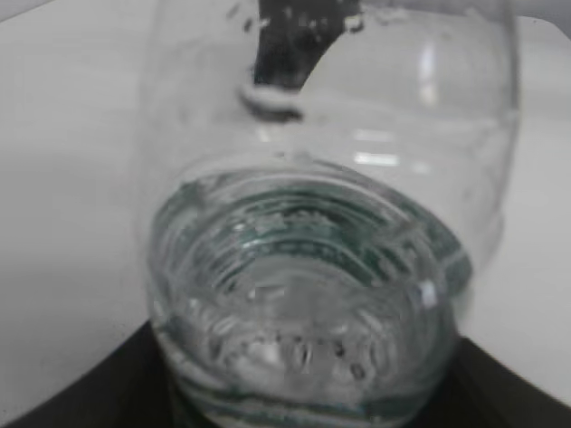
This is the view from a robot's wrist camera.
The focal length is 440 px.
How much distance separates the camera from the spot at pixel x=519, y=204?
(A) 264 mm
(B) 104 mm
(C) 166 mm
A
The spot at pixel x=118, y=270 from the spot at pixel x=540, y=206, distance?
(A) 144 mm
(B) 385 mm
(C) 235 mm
C
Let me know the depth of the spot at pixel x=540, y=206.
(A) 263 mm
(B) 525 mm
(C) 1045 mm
A
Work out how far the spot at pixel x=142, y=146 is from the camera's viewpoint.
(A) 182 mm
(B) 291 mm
B
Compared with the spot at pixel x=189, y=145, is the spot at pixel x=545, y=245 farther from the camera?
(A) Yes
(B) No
B
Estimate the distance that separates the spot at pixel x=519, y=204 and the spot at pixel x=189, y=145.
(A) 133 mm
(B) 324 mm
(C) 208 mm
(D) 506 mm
C
